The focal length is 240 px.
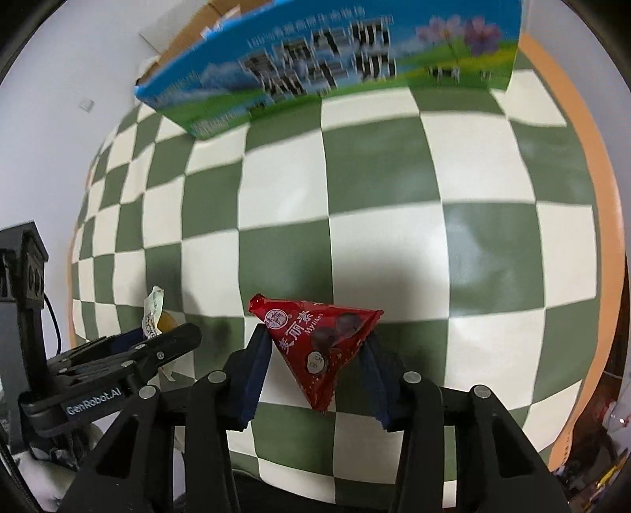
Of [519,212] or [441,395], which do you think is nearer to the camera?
[441,395]

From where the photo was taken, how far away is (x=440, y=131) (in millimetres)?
149

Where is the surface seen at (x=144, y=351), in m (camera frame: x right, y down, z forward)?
(-0.099, 0.050, 0.112)

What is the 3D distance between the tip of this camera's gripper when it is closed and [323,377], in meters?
0.030

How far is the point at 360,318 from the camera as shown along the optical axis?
108 mm

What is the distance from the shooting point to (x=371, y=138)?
0.548 feet

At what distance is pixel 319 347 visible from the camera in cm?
10.6

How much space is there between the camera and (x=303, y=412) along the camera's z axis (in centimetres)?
17.5

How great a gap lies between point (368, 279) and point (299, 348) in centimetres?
7.2

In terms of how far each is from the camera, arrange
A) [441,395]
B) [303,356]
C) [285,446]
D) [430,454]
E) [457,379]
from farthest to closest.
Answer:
[285,446]
[457,379]
[303,356]
[441,395]
[430,454]

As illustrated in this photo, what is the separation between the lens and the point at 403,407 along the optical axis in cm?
6.7

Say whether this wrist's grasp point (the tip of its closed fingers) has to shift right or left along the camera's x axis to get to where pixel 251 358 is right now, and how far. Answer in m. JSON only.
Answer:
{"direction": "left", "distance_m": 0.026}

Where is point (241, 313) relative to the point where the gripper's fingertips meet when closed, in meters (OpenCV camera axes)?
(-0.060, 0.002, 0.061)

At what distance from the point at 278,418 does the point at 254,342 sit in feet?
0.417

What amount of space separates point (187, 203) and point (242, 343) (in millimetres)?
152

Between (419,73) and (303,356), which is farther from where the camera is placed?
(419,73)

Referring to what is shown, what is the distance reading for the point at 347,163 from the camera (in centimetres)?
17.2

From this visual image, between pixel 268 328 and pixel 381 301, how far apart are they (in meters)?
0.077

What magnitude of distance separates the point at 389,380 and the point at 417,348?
7.7 cm

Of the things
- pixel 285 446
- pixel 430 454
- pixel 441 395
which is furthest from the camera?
pixel 285 446

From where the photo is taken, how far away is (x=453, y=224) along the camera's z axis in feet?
0.468

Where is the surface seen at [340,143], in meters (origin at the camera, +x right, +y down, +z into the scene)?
(0.022, -0.098, 0.175)

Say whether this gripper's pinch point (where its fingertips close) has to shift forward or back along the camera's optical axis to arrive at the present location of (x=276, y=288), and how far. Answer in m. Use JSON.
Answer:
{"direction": "forward", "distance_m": 0.053}

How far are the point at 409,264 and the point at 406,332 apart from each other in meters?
0.045

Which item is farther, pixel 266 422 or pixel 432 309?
pixel 266 422

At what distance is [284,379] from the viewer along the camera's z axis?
0.184m

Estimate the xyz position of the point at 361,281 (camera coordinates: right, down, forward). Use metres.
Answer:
(0.032, 0.009, 0.160)
